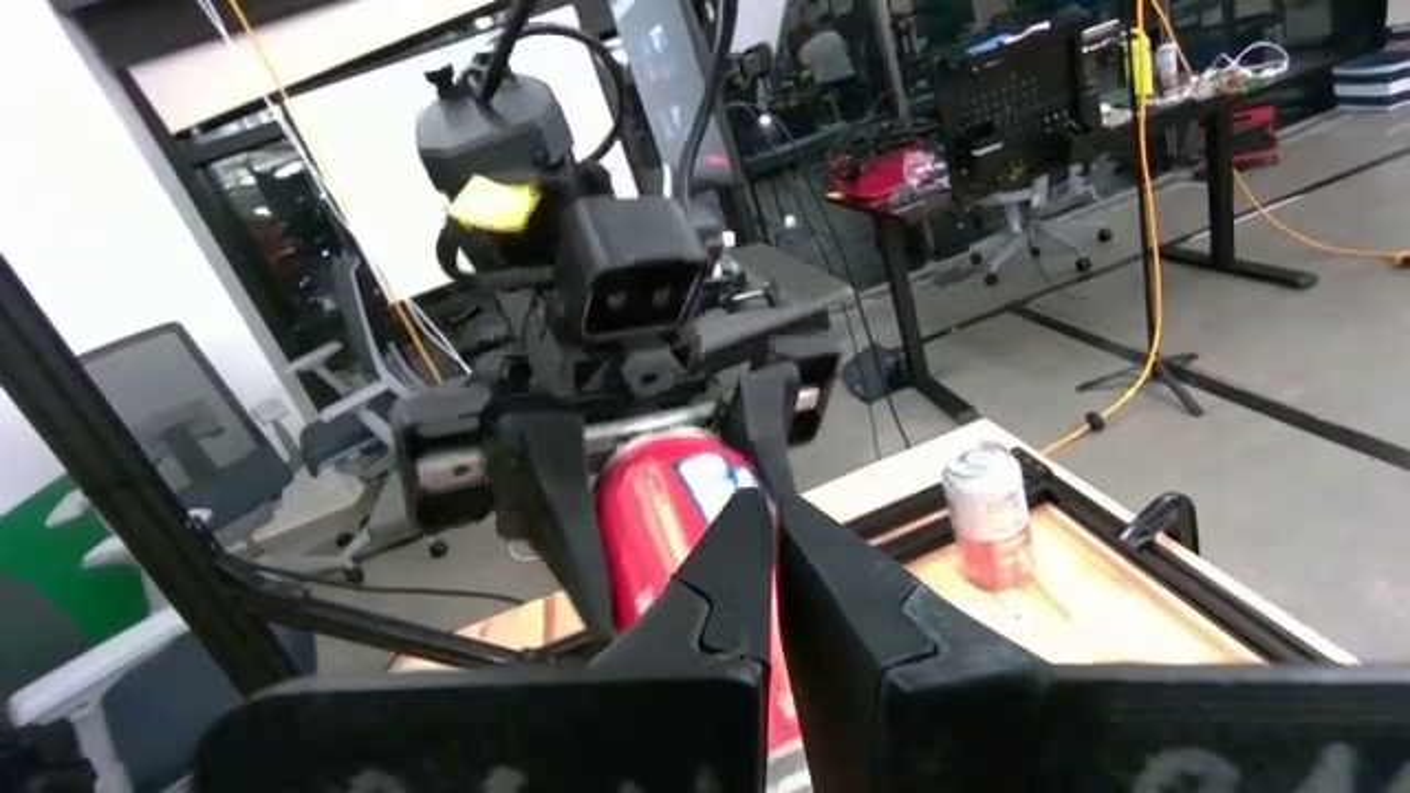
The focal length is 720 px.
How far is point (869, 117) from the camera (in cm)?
350.2
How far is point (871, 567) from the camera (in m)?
0.078
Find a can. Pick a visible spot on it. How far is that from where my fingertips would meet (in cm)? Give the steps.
Where the fingertips would meet: at (788, 517), depth ≈ 10.9 cm
Can: at (985, 496), depth ≈ 60.1 cm
Ahead = object depth − fingertip depth = 60.1 − 10.9 = 49.2 cm
Right of the fingertips ≈ 21.4 cm
Down from the fingertips ≈ 6.7 cm
Total distance = √(ahead² + right² + down²) = √(49.2² + 21.4² + 6.7²) = 54.1 cm
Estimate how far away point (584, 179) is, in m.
0.310
